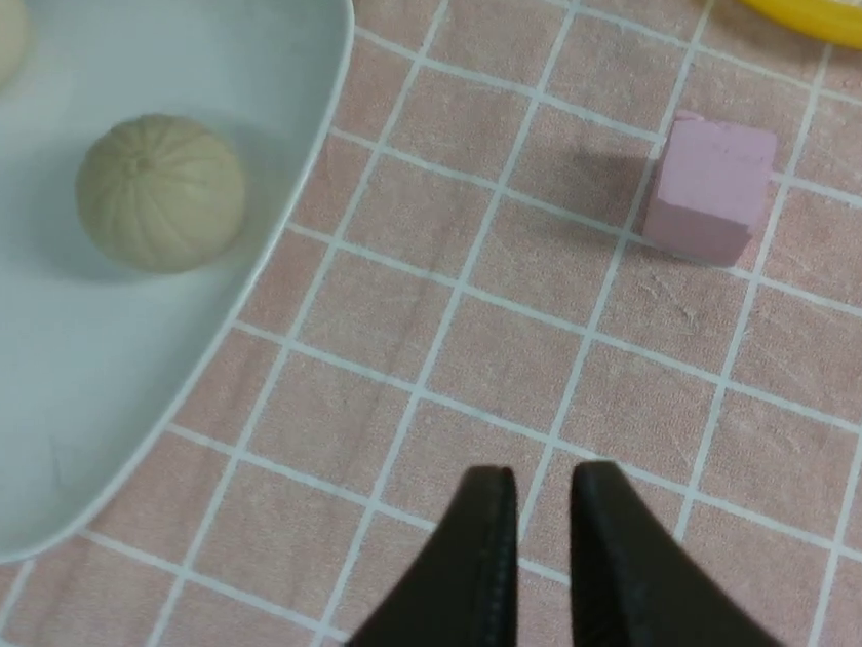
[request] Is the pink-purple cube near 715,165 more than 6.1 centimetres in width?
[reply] no
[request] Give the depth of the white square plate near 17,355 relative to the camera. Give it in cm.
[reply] about 32.0 centimetres
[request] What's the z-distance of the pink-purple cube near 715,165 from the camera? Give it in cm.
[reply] about 30.2 centimetres
